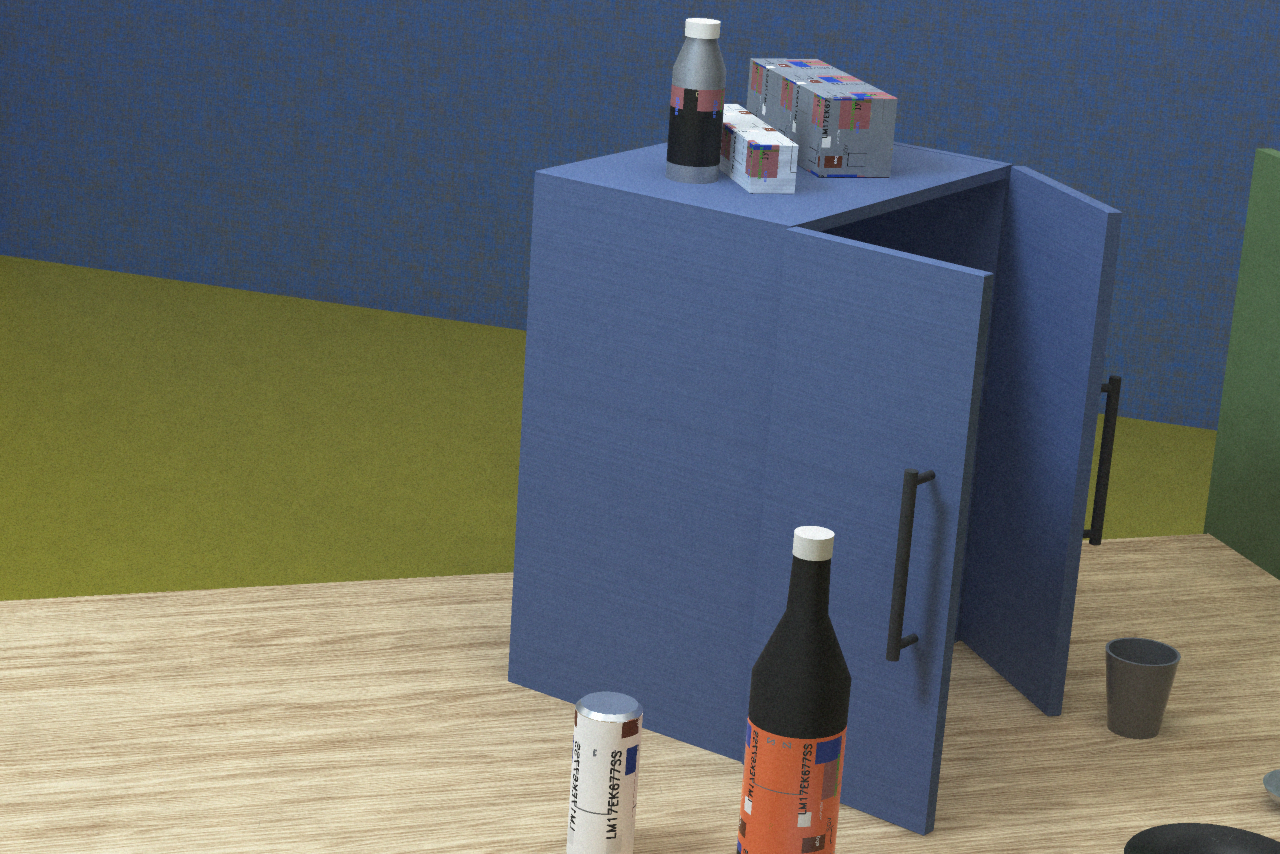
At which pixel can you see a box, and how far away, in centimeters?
(825, 116), 229.9 centimeters

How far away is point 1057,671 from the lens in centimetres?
238.7

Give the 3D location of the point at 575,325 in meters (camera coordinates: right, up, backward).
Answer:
(-0.056, 0.089, -2.270)

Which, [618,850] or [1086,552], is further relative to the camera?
[1086,552]

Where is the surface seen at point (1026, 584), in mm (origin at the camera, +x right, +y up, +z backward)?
(361, -147, -2430)

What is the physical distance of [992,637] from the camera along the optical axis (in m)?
2.50

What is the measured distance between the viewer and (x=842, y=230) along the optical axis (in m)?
2.54

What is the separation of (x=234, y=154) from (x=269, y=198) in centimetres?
12.8

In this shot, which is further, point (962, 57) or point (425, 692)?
point (962, 57)

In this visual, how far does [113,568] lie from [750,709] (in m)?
2.48

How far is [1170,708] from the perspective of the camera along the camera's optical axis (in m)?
2.44

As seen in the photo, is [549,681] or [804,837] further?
[549,681]

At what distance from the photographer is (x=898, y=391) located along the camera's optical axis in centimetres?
207.4

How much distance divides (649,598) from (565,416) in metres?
0.18

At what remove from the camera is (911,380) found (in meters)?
2.06

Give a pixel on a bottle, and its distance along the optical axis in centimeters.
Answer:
(797, 718), 194.8 centimeters

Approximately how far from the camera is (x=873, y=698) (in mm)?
2150

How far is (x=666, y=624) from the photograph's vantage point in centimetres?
228.2

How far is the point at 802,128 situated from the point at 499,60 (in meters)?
3.42
